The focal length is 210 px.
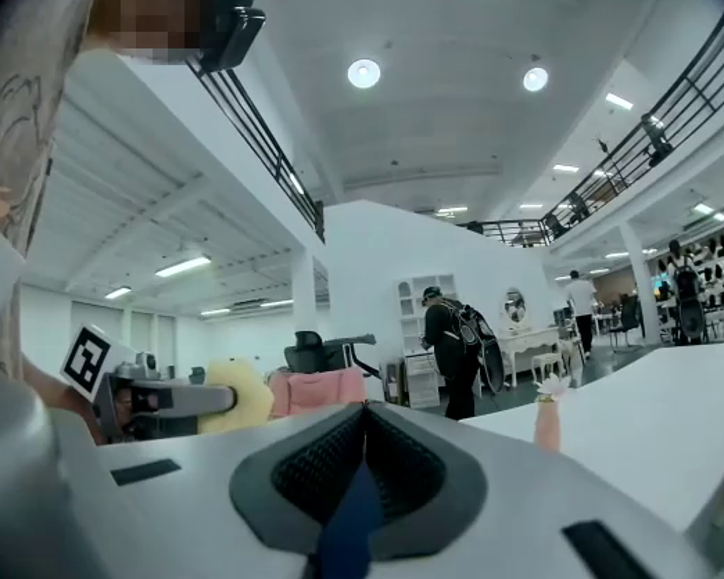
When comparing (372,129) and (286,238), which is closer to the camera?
(286,238)

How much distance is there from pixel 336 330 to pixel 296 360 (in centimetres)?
175.7

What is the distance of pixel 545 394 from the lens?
0.960ft

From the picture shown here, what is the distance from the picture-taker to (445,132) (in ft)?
16.018

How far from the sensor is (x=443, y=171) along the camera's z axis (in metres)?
6.389

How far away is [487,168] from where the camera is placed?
6058mm

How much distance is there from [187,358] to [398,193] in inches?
336.20

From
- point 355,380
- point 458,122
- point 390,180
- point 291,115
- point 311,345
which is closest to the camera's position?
point 355,380

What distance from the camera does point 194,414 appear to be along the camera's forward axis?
155mm

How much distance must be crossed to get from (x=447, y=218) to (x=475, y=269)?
5.466 m

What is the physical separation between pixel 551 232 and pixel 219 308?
31.866 feet

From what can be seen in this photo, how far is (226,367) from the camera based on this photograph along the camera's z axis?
0.215 meters

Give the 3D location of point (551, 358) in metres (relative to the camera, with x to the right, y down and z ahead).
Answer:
(2.762, 0.979, 2.333)

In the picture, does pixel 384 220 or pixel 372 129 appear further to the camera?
pixel 372 129

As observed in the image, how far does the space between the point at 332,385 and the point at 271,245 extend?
2.607m

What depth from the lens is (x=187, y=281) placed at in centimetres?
357.1

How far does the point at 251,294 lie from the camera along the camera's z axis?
502.2cm

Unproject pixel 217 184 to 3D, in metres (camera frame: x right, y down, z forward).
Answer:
(-1.228, -0.897, 1.490)

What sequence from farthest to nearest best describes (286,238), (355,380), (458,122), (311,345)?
(458,122) > (286,238) > (311,345) > (355,380)

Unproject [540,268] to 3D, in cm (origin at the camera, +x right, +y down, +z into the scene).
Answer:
(344.3, -45.0, 332.4)

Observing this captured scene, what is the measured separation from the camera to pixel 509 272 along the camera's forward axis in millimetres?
3289

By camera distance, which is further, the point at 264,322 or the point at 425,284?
the point at 264,322

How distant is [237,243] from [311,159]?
8.742 ft
